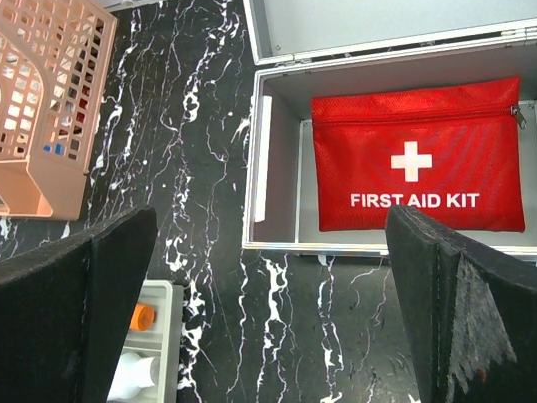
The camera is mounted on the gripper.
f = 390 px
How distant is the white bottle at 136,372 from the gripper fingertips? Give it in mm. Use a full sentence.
Distance from the claw tips to the white bottle at 136,372 is estimated at 365mm.

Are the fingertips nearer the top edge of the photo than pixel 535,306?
Yep.

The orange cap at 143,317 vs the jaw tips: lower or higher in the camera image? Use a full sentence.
In the camera image, the orange cap at 143,317 appears lower than the jaw tips.

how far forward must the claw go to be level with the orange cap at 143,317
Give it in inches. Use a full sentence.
The fingertips would draw even with the orange cap at 143,317 after a forward move of 2.7in.

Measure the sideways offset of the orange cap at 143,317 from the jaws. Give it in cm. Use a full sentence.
Compared with the fingertips, the orange cap at 143,317 sits off to the side by 15.7cm to the left.

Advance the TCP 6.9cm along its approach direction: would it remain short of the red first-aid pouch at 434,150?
yep

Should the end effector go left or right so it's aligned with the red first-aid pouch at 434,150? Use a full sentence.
The lateral correction needed for the red first-aid pouch at 434,150 is to the right.

